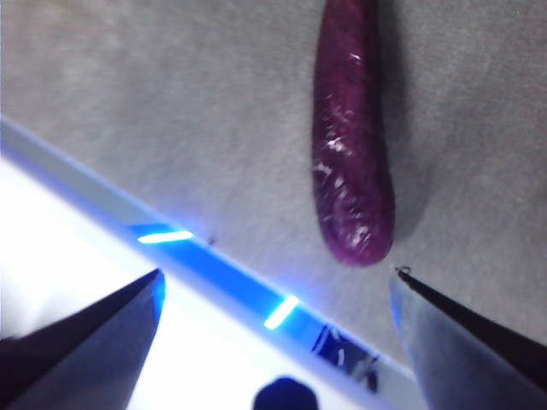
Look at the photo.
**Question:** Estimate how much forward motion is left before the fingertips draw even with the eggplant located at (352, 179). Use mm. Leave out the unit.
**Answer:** 70

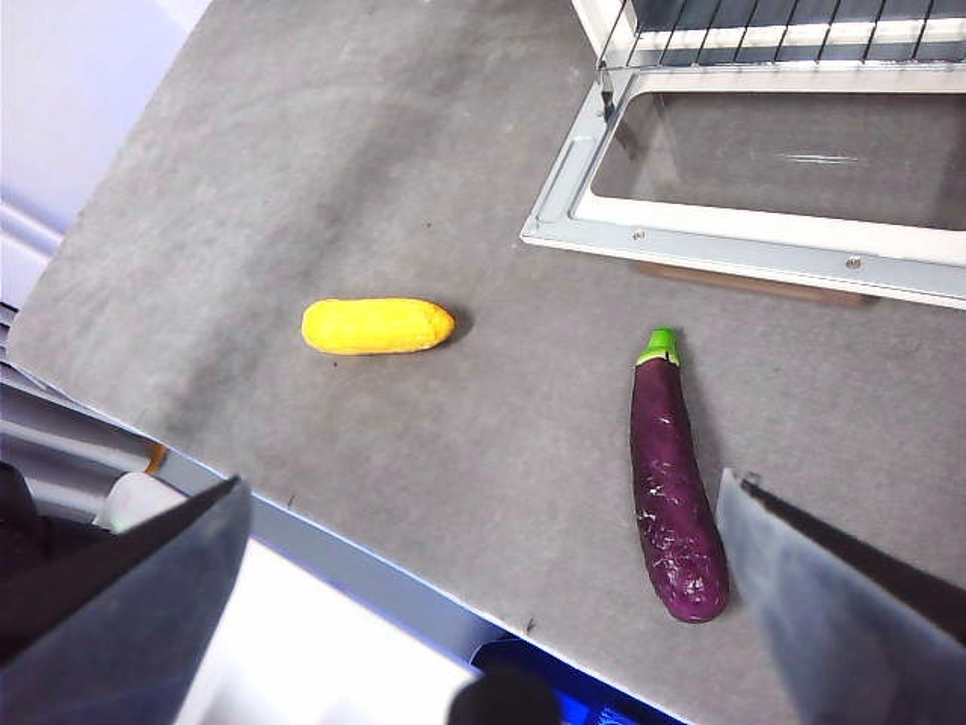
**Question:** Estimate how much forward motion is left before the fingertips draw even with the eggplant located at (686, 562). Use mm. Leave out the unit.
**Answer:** 174

